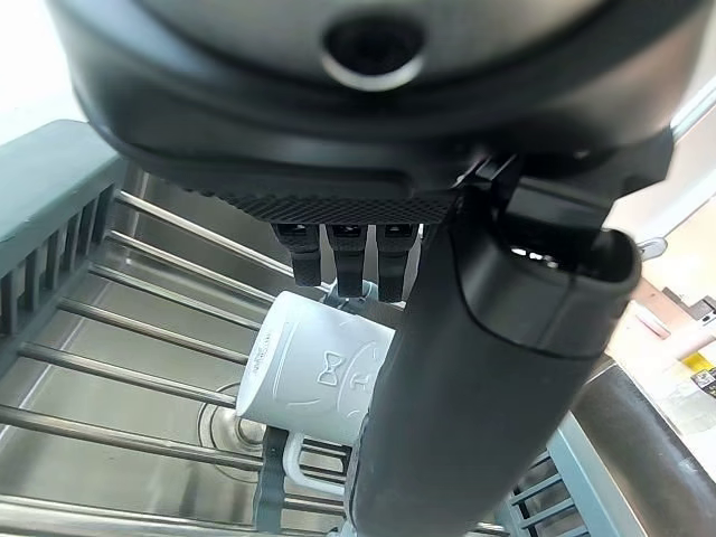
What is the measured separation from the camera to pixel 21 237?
0.400 ft

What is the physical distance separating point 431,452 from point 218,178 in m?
0.075

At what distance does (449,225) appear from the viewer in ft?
0.224

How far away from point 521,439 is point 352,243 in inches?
3.86

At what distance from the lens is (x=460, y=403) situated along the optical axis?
72mm

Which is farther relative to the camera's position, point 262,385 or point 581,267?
point 262,385

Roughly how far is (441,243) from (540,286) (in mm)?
21

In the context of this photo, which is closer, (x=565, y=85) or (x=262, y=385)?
(x=565, y=85)

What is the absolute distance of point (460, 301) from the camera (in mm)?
64

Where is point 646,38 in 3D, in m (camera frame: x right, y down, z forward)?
(0.033, -0.030, 0.041)

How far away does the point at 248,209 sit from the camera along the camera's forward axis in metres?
0.085

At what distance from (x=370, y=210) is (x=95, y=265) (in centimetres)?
21.7

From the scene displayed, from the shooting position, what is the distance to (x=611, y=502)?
0.219m

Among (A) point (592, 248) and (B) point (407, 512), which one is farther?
(B) point (407, 512)

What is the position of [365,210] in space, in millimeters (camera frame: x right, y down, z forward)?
(-2, -17, 82)

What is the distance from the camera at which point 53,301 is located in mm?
181

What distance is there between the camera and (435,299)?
69 millimetres
